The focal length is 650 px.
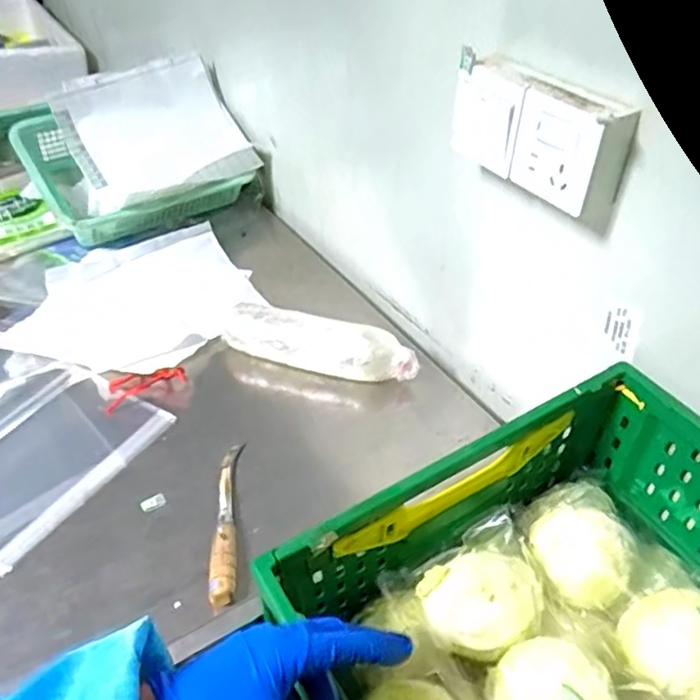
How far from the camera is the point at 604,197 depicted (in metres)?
0.576

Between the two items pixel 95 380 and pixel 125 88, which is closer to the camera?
pixel 95 380

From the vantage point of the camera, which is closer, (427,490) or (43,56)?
(427,490)

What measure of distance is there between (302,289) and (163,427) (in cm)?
34.3

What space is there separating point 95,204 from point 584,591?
897 mm

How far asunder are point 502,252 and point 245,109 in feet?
2.126

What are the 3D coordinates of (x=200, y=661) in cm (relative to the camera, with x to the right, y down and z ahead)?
(-8.2, 17.2, 35.7)

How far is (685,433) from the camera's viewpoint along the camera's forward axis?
599 millimetres

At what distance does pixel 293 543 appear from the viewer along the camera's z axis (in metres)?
0.487

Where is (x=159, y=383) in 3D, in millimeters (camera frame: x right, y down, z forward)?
(-249, 43, 846)

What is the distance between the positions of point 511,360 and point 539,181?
27.6cm

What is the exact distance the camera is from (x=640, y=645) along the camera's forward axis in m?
0.514

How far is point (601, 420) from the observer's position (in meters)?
0.653

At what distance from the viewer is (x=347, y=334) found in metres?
0.834

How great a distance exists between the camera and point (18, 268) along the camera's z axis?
3.354 ft

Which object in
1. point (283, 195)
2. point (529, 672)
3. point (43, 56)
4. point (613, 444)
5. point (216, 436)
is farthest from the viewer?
point (43, 56)

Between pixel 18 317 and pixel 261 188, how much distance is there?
460mm

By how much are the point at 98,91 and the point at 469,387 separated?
789mm

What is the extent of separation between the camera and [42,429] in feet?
2.568

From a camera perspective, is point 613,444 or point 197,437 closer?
point 613,444

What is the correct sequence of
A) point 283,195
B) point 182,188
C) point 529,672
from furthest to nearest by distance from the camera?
point 283,195 → point 182,188 → point 529,672

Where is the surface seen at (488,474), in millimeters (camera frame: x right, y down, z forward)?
(128, 114, 596)

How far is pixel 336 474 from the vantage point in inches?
29.48
